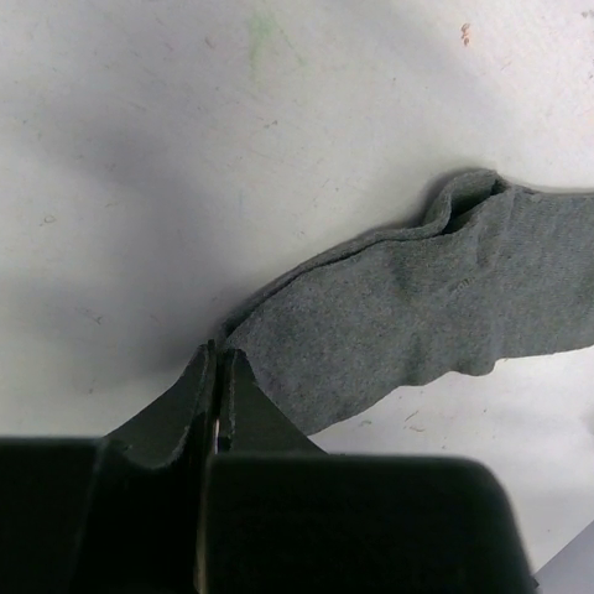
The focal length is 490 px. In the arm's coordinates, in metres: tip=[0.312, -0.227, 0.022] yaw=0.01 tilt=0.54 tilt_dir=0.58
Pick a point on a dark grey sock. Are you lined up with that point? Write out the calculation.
Dark grey sock: pixel (511, 271)
Where the gripper would land: (208, 333)
Gap right in the picture ≈ 0.135 m
Gap up in the picture ≈ -0.006 m (as if seen from straight overhead; perspective puts the point's pixel above the landing spot)
Picture right, in the arm's axes = (cos(yaw), sin(yaw)) = (cos(0.01), sin(0.01)) = (1.000, 0.010)
Picture up, in the arm's axes = (-sin(yaw), cos(yaw)) = (-0.010, 1.000)
Move = gap right * picture right + gap up * picture up = 0.135 * (1.000, 0.010) + (-0.006) * (-0.010, 1.000) = (0.135, -0.005) m
Target = tip + move = (0.312, -0.227) + (0.135, -0.005) = (0.447, -0.232) m
Distance to move = sqrt(0.135^2 + (-0.005)^2) = 0.135 m
Lined up (within 0.02 m)? 0.135 >= 0.02, so no
